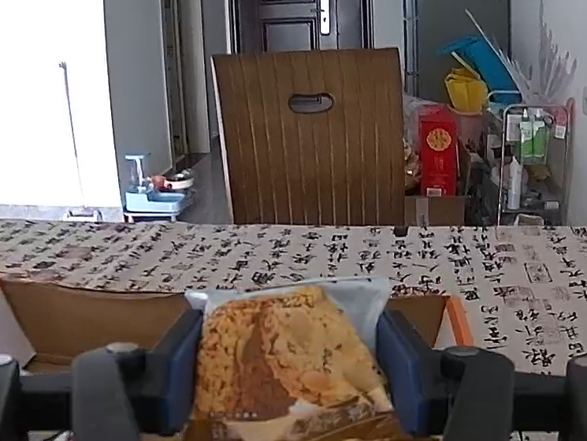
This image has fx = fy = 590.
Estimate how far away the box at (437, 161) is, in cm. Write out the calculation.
True span ~ 29.9 cm
Opposite edges: (436, 106), (439, 196)
Span in the image = sqrt((439 - 436)**2 + (196 - 106)**2) = 90 px
Depth = focal length * true span / span in the image = 590 * 29.9 / 90 = 196.0 cm
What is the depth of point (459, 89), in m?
2.556
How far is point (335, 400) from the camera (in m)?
0.107
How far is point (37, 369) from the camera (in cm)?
39.0
